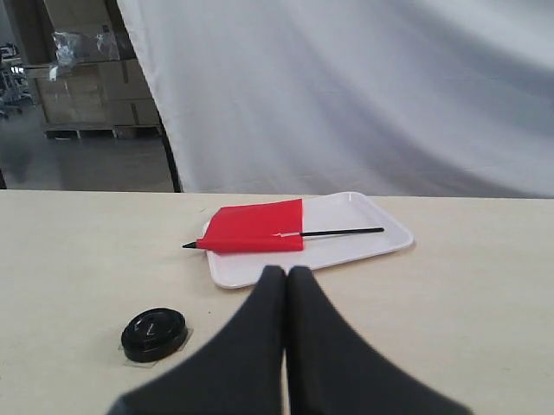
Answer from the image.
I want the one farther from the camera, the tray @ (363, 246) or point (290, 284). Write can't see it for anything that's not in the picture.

I'd go with the tray @ (363, 246).

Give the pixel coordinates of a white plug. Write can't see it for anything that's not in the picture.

can't see it

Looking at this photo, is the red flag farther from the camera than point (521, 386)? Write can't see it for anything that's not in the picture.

yes

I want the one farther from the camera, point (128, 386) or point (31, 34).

Point (31, 34) is more distant.

